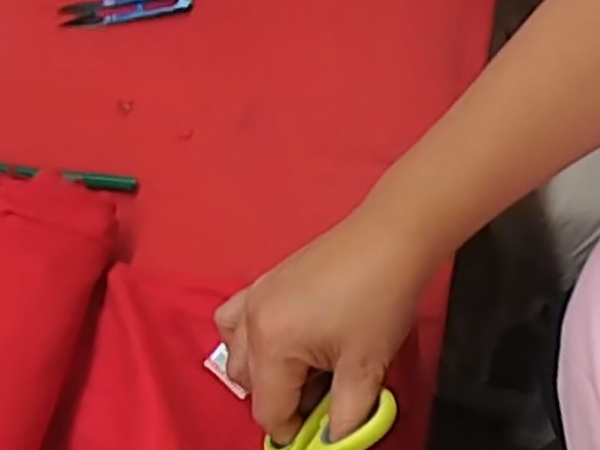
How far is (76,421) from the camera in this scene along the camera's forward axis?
496mm

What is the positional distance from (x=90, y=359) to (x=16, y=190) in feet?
0.382

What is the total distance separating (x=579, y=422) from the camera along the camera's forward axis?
0.385m

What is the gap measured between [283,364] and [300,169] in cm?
20.9

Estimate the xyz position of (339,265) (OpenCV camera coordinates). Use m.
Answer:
(0.020, 0.021, 0.421)

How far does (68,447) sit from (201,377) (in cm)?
9.1

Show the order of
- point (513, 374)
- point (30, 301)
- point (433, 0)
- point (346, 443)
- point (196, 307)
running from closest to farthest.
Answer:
point (346, 443) → point (30, 301) → point (196, 307) → point (433, 0) → point (513, 374)

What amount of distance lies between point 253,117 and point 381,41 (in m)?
0.127

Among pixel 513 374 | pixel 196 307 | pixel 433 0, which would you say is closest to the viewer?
pixel 196 307

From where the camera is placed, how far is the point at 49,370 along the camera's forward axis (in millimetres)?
459

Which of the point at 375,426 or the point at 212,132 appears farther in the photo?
the point at 212,132

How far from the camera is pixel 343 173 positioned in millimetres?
601

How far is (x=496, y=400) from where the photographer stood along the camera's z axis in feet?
3.829

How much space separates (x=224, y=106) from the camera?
59.3 cm

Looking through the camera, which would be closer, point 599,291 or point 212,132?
point 599,291

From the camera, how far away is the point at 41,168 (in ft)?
1.864

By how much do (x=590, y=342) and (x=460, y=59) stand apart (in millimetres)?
324

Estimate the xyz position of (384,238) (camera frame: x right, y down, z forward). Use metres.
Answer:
(0.043, 0.007, 0.419)

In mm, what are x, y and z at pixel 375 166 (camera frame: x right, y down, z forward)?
(56, -43, 604)

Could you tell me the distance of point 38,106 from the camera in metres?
0.590

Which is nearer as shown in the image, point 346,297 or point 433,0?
point 346,297

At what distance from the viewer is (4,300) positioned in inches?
18.19

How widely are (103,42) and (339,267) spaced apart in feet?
1.019
